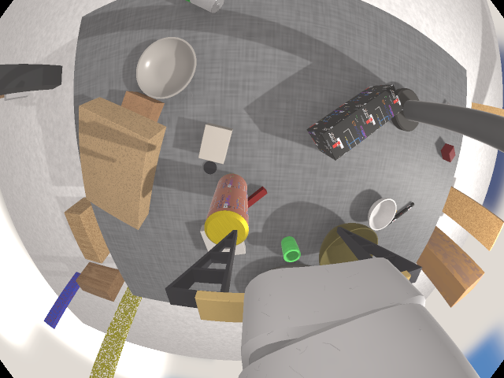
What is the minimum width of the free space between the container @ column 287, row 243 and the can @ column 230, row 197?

0.13 m.

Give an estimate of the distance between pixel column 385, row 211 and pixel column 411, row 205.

0.10 m.

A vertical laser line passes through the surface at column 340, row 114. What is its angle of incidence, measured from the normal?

90 degrees.

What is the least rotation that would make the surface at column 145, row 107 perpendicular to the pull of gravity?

0 degrees.

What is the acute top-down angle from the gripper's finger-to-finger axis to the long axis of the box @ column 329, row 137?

37 degrees.

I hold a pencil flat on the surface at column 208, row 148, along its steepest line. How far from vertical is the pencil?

90 degrees.

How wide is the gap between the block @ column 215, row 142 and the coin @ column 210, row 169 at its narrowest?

0.01 m.

